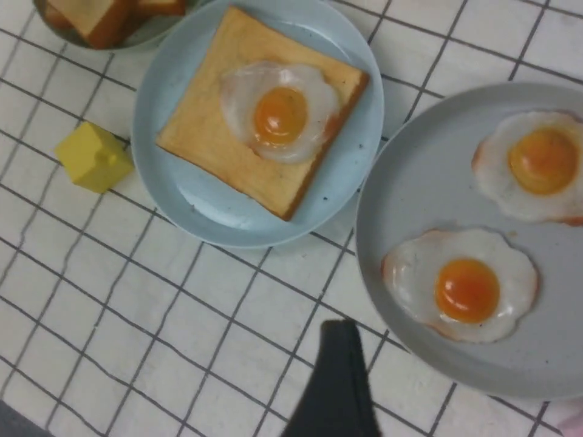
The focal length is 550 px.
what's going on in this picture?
it's a view from above of a white surface with a dark grid, with plates of fried eggs and toast, a small yellow block, and a blurry dark shape at the bottom.
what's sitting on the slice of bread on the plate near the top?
a fried egg
dist point (79, 312) to point (511, 141)? Use centimetres.
33.1 centimeters
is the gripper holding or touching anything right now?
no, it doesn't look like it's holding or touching anything.
